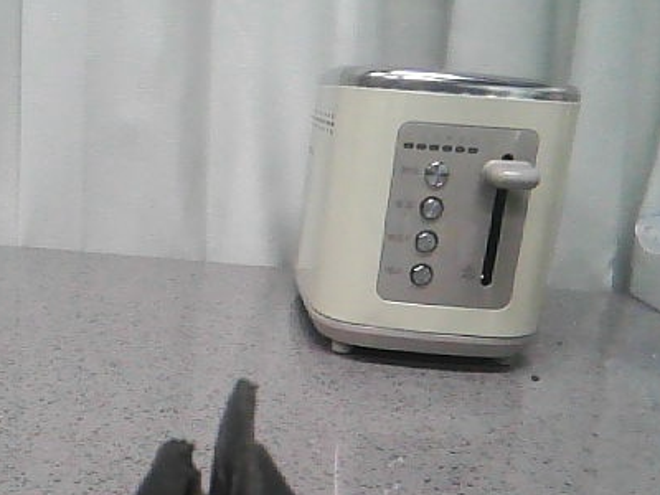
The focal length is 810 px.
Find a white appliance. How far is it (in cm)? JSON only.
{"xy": [438, 170], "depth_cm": 48.0}
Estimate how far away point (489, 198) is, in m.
0.484
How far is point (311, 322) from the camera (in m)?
0.602
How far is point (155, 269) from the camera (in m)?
0.727
